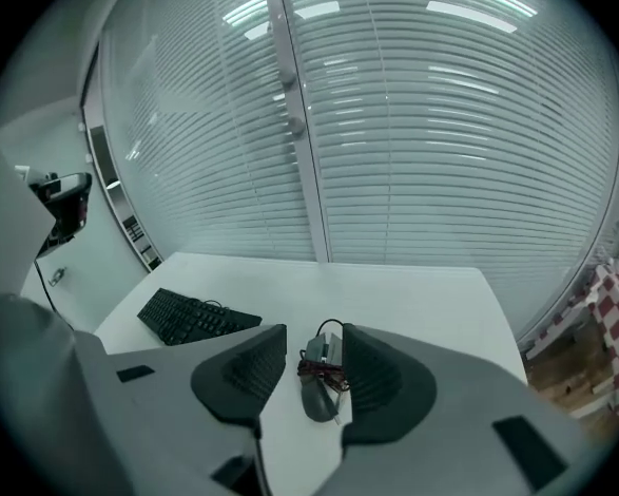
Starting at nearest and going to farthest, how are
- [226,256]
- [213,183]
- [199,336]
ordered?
[199,336]
[213,183]
[226,256]

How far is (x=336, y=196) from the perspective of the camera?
0.367m

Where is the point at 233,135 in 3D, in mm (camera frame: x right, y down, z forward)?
(-202, -295, 344)

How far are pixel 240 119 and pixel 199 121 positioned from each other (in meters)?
0.155

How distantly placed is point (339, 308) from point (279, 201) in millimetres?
308

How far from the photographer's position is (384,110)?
0.236 meters

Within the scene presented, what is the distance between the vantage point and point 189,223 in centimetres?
57.7

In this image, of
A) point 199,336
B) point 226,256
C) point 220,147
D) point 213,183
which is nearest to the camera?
point 199,336

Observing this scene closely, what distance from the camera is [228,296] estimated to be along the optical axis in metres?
0.398

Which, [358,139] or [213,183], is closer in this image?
[358,139]

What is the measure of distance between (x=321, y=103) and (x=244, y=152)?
9.01 inches

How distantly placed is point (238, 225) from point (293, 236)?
0.197 m

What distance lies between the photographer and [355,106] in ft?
0.806

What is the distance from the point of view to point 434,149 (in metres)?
0.247

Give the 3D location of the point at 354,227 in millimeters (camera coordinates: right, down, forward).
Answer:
(116, -53, 397)

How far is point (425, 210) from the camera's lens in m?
0.325

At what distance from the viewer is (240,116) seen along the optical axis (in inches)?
12.25

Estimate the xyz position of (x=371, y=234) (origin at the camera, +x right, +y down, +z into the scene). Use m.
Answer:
(0.161, -0.034, 0.395)

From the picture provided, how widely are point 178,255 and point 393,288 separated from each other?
914mm

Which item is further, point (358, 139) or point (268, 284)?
point (268, 284)

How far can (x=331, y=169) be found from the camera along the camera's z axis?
33.1 centimetres

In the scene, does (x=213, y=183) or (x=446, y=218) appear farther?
(x=213, y=183)

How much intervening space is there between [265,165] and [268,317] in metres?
0.368
